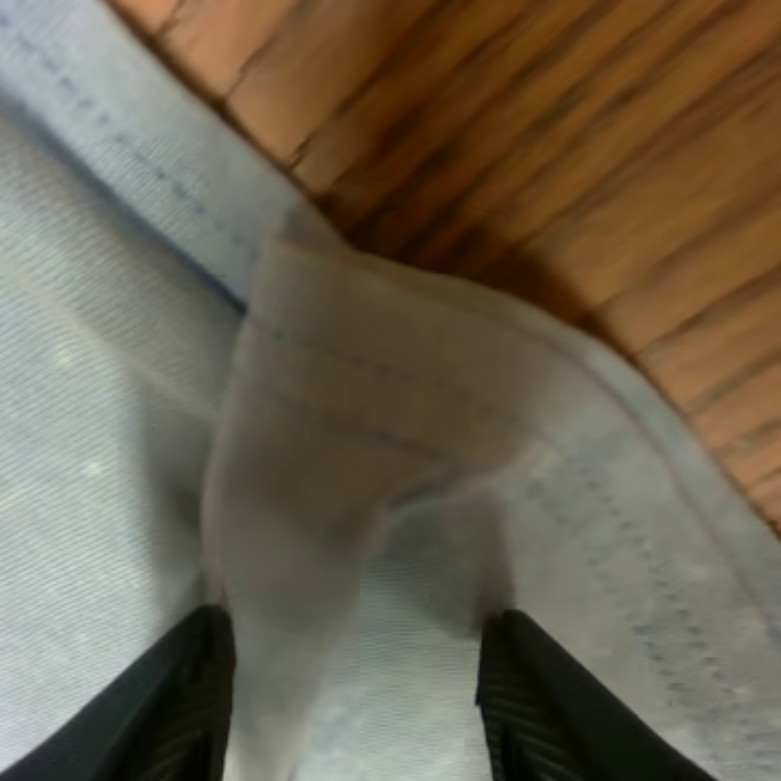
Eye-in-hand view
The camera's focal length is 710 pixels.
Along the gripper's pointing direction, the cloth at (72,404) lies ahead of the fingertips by 16 mm.
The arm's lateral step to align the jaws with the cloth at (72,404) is 39 mm left.
